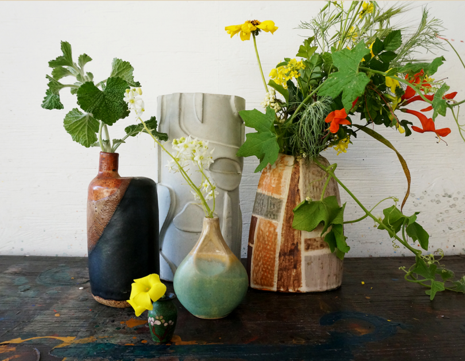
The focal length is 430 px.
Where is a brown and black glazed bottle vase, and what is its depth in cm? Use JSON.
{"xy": [120, 232], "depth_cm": 51.0}
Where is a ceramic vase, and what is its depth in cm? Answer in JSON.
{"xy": [224, 172], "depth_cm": 59.6}
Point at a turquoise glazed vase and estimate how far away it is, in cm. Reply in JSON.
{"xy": [211, 276], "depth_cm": 46.9}
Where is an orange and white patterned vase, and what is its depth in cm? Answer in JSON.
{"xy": [286, 242], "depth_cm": 55.7}
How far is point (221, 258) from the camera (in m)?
0.482
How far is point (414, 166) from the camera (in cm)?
76.2
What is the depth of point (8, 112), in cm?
74.1
